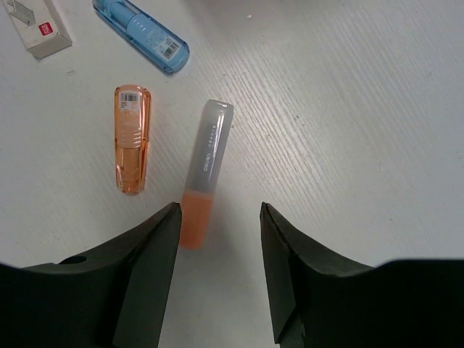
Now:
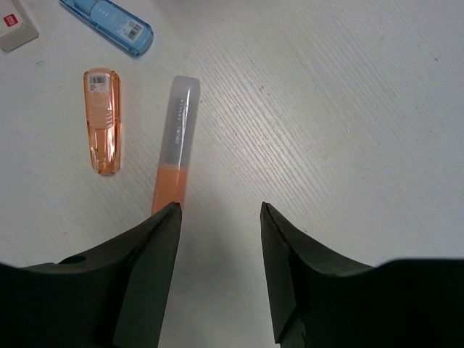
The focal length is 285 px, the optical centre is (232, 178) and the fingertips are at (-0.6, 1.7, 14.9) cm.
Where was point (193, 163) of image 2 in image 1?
[219, 189]
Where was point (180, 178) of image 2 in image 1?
[205, 206]
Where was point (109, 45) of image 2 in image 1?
[143, 59]
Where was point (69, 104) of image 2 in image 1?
[97, 117]
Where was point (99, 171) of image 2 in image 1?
[123, 190]
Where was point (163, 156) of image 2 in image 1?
[190, 181]
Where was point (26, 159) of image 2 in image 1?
[50, 169]
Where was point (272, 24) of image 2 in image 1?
[314, 50]
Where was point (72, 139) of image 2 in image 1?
[97, 154]
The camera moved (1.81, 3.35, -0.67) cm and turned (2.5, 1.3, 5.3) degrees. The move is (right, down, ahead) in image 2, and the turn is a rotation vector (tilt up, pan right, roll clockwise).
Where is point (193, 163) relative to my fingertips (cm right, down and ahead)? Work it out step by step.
Same point in image 1: (219, 189)
Lens distortion: small
With the camera's turn undone = (219, 189) rotated by (-2.5, -1.3, -5.3) degrees = (214, 203)
Disparity in y = 203 − 163 = 40 px
Pixels from centre = 203 − 178 = 25 px
Depth = (focal length × move down − pixels from centre × move ahead) / disparity = (285 × 3.35 − 25 × (-0.67)) / 40 = (954.75 − (-16.75)) / 40 = 971.5 / 40 = 24.3 cm
Right of the camera = (x − centre x) × depth / focal length = (193 − 232) × 24.3 / 285 = -3.3 cm
Down from the camera = (y − centre y) × depth / focal length = (163 − 178) × 24.3 / 285 = -1.3 cm
From the fingertips = (right, down, depth) − fingertips = (-3.3, -1.3, 24.3) − (-0.6, 1.7, 14.9) = (-2.7, -3.0, 9.4) cm
If I closed now, would that point be between the fingertips? no
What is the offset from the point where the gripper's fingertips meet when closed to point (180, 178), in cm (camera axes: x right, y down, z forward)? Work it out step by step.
Same point in image 1: (205, 206)
Lens distortion: small
With the camera's turn undone = (205, 206) rotated by (-2.5, -1.3, -5.3) degrees = (202, 221)
Disparity in y = 221 − 178 = 43 px
Pixels from centre = 221 − 178 = 43 px
Depth = (focal length × move down − pixels from centre × move ahead) / disparity = (285 × 3.35 − 43 × (-0.67)) / 43 = (954.75 − (-28.81)) / 43 = 983.56 / 43 = 22.9 cm
Right of the camera = (x − centre x) × depth / focal length = (180 − 232) × 22.9 / 285 = -4.2 cm
Down from the camera = (y − centre y) × depth / focal length = (178 − 178) × 22.9 / 285 = 0.0 cm
From the fingertips = (right, down, depth) − fingertips = (-4.2, 0.0, 22.9) − (-0.6, 1.7, 14.9) = (-3.6, -1.7, 8.0) cm
If I closed now, would that point be between the fingertips? no
